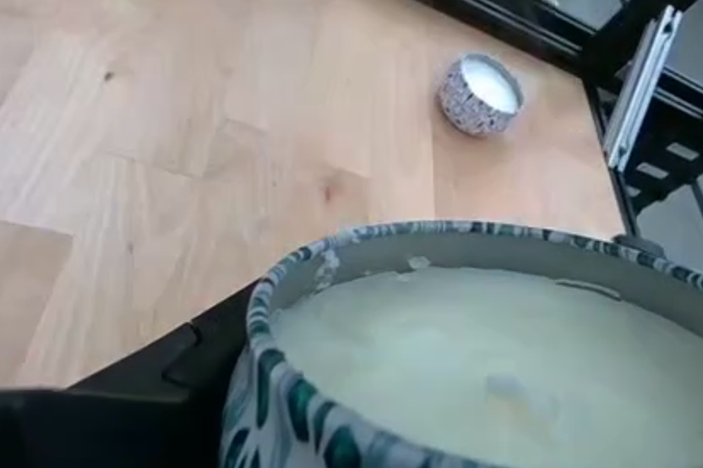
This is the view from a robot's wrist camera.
> Poking the white tealight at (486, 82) so it moves away from the image's vertical centre line: right or left side?
Left.
> Would nudging the camera leftward bring the white tealight closer to the middle of the view?
No.
> If pixel size alone were used to judge real size, would that method overestimate or underestimate the patterned cup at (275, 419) relative to the white tealight?
Overestimate.
> Suppose the image is a map with north at the bottom. Is the white tealight north of the patterned cup?
No.
